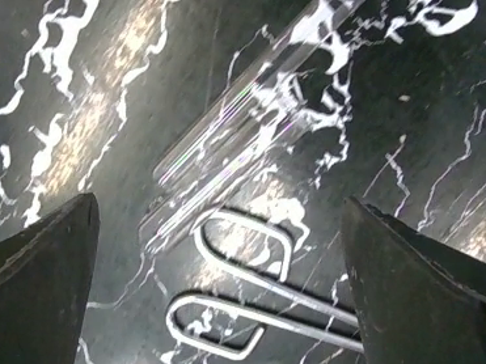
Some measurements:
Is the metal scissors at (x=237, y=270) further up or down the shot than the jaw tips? down
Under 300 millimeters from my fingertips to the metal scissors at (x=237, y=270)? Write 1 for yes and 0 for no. 1
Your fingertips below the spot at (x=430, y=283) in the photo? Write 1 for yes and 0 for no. 0
